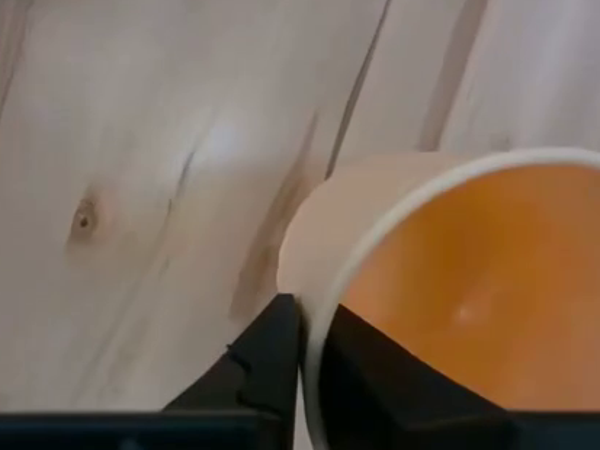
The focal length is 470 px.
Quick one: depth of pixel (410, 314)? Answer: 164 mm.
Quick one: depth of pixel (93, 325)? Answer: 169 mm.
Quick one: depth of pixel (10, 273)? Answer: 157 mm.
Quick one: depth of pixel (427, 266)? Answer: 160 mm.
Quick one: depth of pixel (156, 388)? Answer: 181 mm.
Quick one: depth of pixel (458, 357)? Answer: 153 mm.
